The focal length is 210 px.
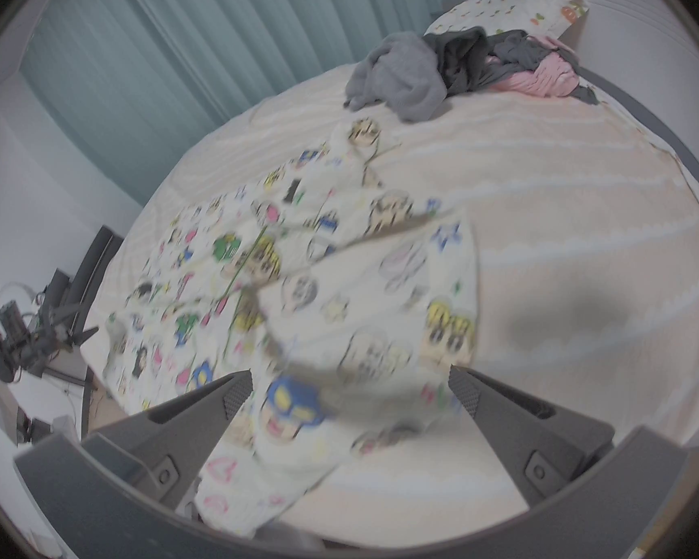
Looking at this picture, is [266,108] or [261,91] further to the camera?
[261,91]

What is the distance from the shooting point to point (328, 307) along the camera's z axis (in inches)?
6.76

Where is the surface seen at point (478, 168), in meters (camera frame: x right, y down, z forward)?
(0.138, -0.116, 0.183)

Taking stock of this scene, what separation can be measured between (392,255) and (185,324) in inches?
10.10

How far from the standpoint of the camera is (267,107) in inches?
28.58

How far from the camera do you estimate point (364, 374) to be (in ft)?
0.445

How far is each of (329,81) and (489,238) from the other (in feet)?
2.884

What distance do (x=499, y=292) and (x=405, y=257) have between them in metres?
0.075

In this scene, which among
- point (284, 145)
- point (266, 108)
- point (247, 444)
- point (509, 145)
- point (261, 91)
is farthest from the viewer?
point (261, 91)

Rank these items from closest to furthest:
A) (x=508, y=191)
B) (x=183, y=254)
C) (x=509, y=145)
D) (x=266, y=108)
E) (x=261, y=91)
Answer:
(x=508, y=191) < (x=509, y=145) < (x=183, y=254) < (x=266, y=108) < (x=261, y=91)

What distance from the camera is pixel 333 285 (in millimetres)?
179

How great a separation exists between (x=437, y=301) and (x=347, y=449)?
11.2cm

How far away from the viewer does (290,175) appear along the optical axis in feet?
0.873

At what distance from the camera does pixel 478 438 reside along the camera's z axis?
9.6 cm

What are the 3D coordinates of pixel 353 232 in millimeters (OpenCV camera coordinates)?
(3, -41, 179)

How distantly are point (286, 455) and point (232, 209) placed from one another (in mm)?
336

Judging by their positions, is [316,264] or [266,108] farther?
[266,108]

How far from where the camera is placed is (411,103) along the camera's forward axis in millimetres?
234

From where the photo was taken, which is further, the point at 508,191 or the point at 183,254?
the point at 183,254

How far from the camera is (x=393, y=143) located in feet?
0.801

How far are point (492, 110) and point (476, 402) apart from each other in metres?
0.382

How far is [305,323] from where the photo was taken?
172mm

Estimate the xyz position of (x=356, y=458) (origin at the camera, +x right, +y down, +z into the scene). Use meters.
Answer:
(0.005, 0.115, 0.111)
